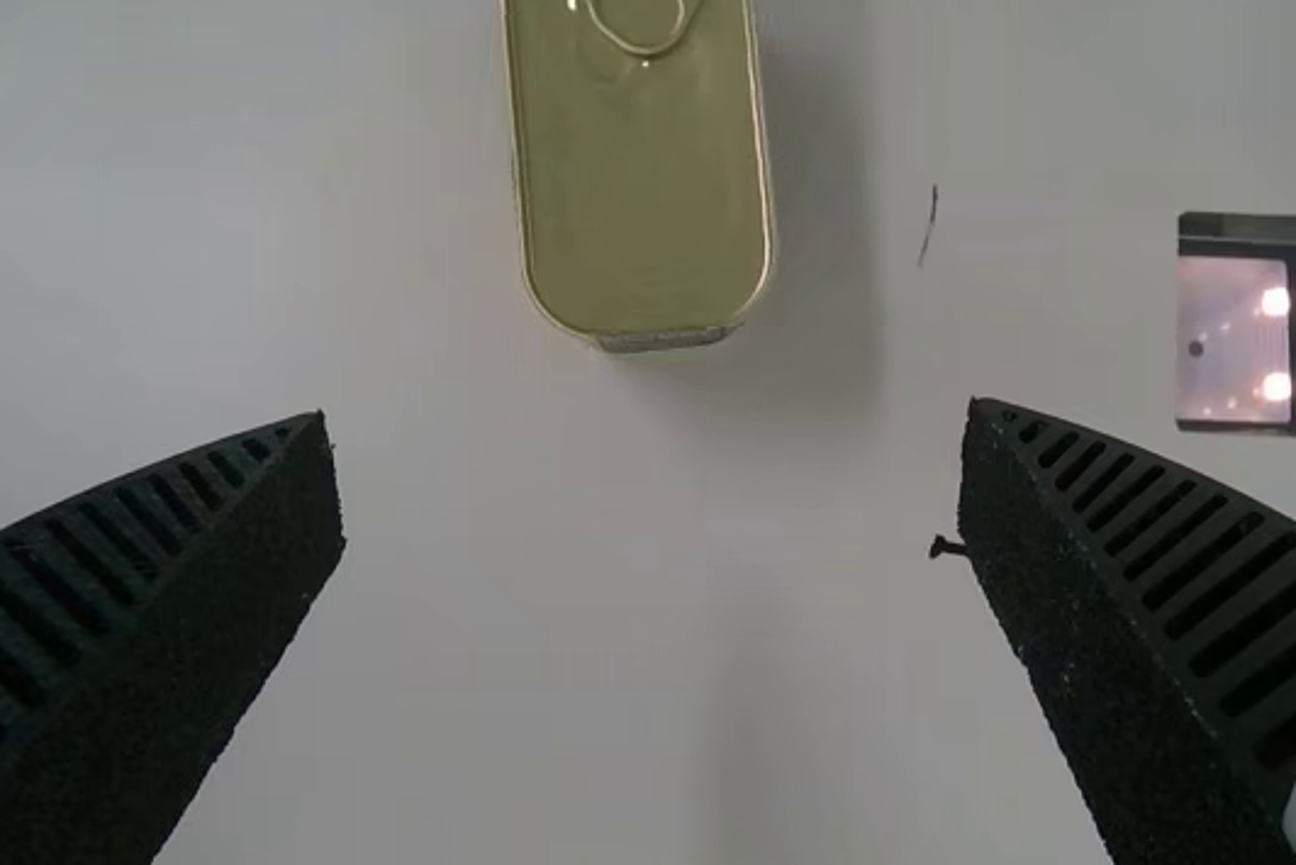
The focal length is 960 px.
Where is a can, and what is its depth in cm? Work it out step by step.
Position in the image: (634, 64)
Edge pixels: (513, 128), (760, 108)
Size in the image = sqrt((760 - 513)^2 + (128 - 108)^2) = 248 px
Actual size: about 5.7 cm
Distance = focal length * actual size / size in the image = 960 * 5.7 / 248 = 22.1 cm
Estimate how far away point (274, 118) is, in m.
0.27
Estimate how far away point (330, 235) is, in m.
0.27
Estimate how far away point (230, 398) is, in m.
0.26
